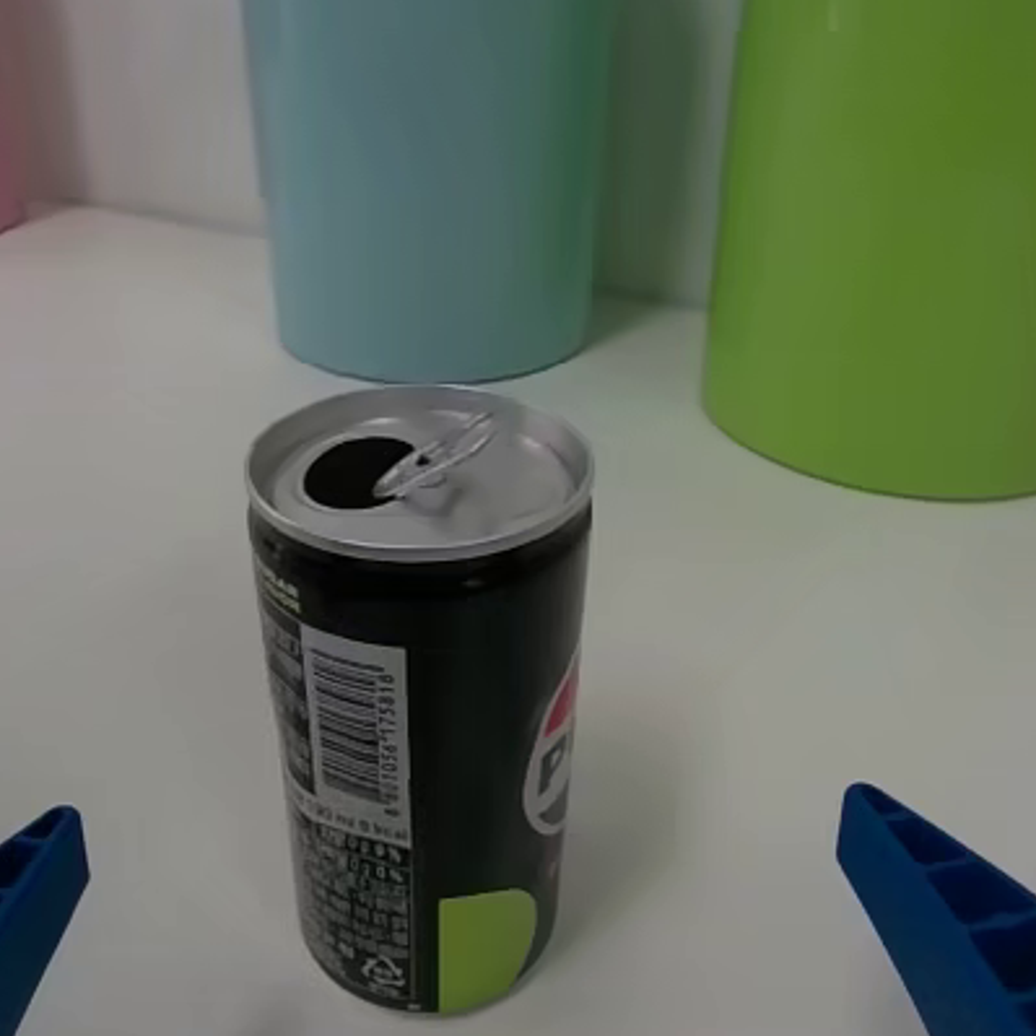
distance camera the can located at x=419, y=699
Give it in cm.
I'd estimate 14.3 centimetres.

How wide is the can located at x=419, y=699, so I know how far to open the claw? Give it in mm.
48 millimetres or so.

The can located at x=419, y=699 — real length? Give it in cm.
I'd guess 11.1 centimetres.

